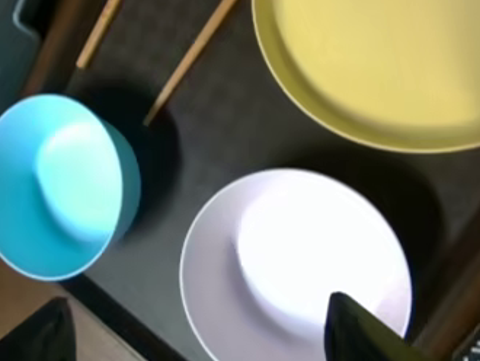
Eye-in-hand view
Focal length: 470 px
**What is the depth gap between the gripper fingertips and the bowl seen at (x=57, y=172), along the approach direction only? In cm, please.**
Roughly 24.7 cm ahead of the tips.

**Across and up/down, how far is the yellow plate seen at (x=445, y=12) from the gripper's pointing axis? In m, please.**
Move the gripper 0.138 m right and 0.040 m up.

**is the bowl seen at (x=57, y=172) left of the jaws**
Yes.

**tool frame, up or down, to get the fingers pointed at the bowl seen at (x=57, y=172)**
For pointing at the bowl seen at (x=57, y=172), the required vertical shift in the tool frame is down.

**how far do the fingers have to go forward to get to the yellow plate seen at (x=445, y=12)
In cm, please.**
Around 19.7 cm to go.

